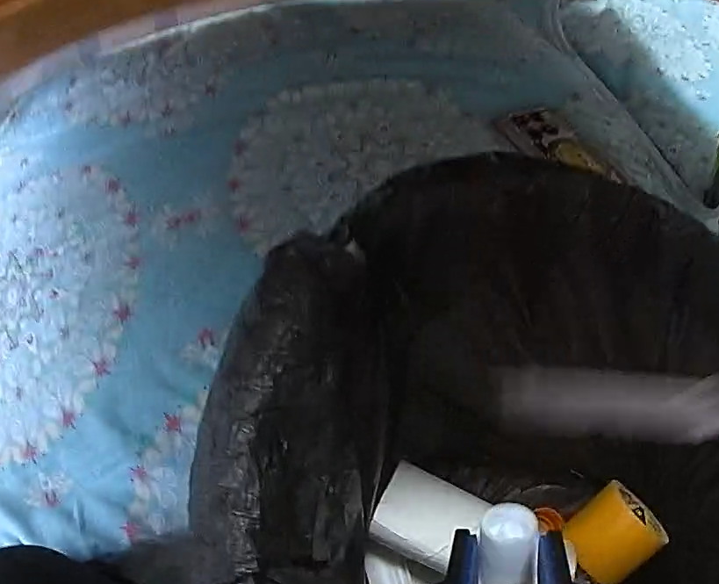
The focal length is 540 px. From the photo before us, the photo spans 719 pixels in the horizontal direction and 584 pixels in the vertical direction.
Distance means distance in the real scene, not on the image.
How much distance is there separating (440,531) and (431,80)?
385 mm

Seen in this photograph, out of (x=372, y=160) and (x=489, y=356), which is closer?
(x=489, y=356)

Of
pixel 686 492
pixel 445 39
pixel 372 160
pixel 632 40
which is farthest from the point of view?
pixel 632 40

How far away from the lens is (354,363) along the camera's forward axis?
17.3 cm

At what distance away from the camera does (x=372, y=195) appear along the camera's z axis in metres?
0.188

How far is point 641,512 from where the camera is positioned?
23.5 cm

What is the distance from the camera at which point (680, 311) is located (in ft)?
0.648

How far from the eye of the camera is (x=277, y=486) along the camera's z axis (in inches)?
5.41

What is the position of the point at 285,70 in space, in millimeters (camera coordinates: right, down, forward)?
(-78, -205, 468)

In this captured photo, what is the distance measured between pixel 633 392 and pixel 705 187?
0.334 m

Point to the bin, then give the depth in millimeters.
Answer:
[580, 255], 197 millimeters

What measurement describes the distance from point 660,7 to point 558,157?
478mm

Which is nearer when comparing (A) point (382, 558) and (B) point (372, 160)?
(A) point (382, 558)

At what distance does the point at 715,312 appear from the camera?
188mm

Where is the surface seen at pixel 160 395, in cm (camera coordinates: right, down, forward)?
(-12.4, 5.5, 31.0)

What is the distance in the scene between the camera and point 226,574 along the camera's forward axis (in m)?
0.120

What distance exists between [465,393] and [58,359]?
270mm

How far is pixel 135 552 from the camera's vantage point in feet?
0.893
